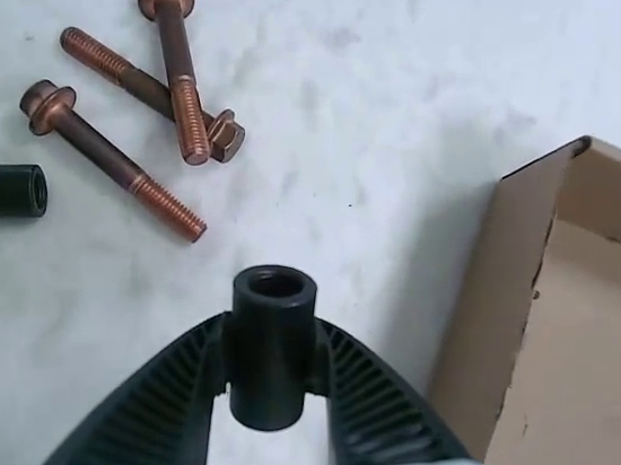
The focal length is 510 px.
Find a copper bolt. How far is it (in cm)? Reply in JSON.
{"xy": [49, 103], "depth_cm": 17.7}
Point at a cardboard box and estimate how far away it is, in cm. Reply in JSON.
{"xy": [540, 379], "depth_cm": 20.6}
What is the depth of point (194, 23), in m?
0.208
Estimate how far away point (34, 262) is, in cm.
18.3
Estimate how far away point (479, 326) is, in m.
0.184
